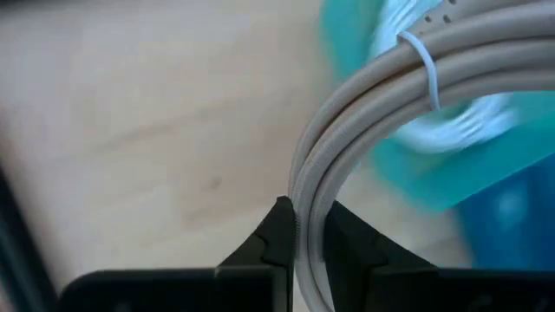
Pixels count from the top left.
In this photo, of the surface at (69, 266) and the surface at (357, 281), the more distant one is the surface at (69, 266).
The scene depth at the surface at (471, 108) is 263 mm.
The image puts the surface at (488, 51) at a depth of 67 mm.
